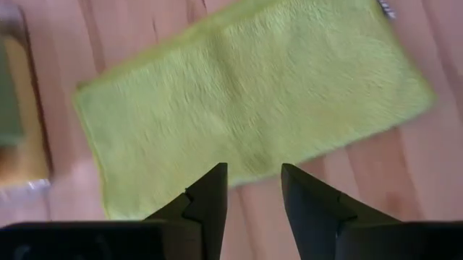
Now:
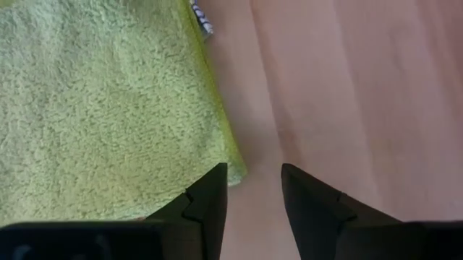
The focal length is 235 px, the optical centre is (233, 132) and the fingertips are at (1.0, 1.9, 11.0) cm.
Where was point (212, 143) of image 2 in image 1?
[408, 87]
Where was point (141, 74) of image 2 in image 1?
[347, 49]
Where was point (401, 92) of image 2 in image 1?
out of view
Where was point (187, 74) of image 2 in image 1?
[384, 44]
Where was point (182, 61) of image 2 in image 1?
[379, 37]
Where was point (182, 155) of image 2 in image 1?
[385, 98]
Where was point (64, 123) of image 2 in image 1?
[295, 86]
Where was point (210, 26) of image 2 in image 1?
[393, 13]
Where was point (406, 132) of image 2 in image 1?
out of view
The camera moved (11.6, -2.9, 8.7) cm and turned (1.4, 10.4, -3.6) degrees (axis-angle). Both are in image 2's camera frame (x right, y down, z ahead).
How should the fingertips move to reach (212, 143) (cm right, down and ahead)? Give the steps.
In image 1: (408, 87)
Lens distortion: small
Without the rotation = (408, 87) rotated by (-1.4, -10.4, 3.6) degrees = (350, 106)
Disparity in x = 350 - 212 = 138 px
Pixels from centre = 350 - 233 = 117 px
Depth = (focal length × move right - pixels from centre × move ahead) / disparity = (235 × 11.6 - 117 × 8.7) / 138 = (2726 - 1017.9) / 138 = 1708.1 / 138 = 12.4 cm
Right of the camera = (x - centre x) × depth / focal length = (212 - 233) × 12.4 / 235 = -1.1 cm
Down from the camera = (y - centre y) × depth / focal length = (143 - 132) × 12.4 / 235 = 0.6 cm
Offset = (right, down, depth) - fingertips = (-1.1, 0.6, 12.4) - (1.0, 1.9, 11.0) = (-2.1, -1.3, 1.4) cm
Is that point where the fingertips would close? no
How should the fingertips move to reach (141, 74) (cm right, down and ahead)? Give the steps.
In image 1: (347, 49)
Lens distortion: small
Without the rotation = (347, 49) rotated by (-1.4, -10.4, 3.6) degrees = (302, 66)
Disparity in x = 302 - 141 = 161 px
Pixels from centre = 302 - 233 = 69 px
Depth = (focal length × move right - pixels from centre × move ahead) / disparity = (235 × 11.6 - 69 × 8.7) / 161 = (2726 - 600.3) / 161 = 2125.7 / 161 = 13.2 cm
Right of the camera = (x - centre x) × depth / focal length = (141 - 233) × 13.2 / 235 = -5.2 cm
Down from the camera = (y - centre y) × depth / focal length = (74 - 132) × 13.2 / 235 = -3.3 cm
Offset = (right, down, depth) - fingertips = (-5.2, -3.3, 13.2) - (1.0, 1.9, 11.0) = (-6.2, -5.2, 2.2) cm
Is that point where the fingertips would close? no
